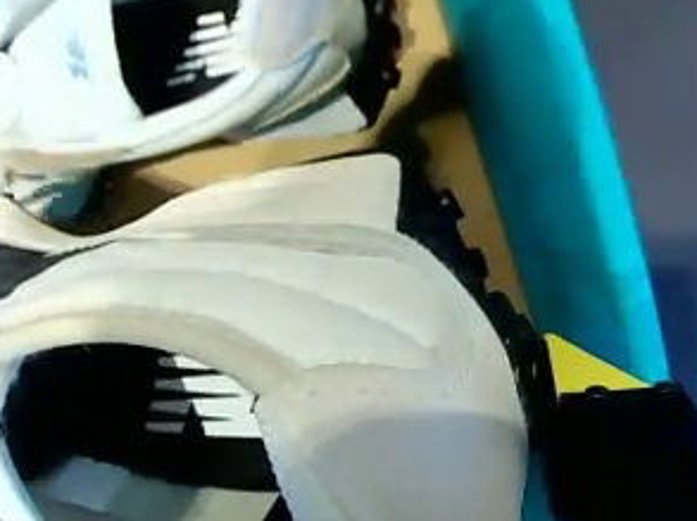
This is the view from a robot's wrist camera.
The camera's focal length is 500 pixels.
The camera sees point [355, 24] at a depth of 6 inches.
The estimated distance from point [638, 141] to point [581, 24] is 3 inches.
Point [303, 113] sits 8 inches from the camera.
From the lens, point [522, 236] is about 8 inches away.
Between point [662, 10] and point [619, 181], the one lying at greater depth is point [662, 10].
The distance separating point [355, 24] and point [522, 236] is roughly 4 inches.
